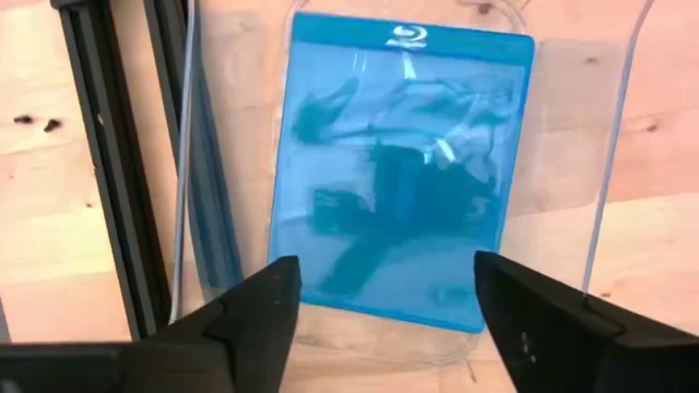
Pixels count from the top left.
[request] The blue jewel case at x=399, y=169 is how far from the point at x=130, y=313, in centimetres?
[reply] 18.9 cm
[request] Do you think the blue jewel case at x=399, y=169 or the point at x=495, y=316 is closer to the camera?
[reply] The point at x=495, y=316
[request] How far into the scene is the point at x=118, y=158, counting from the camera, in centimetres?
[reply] 21.7 cm
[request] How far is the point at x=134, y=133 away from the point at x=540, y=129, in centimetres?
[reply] 25.2 cm
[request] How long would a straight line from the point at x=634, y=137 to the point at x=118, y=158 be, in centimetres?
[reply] 30.9 cm
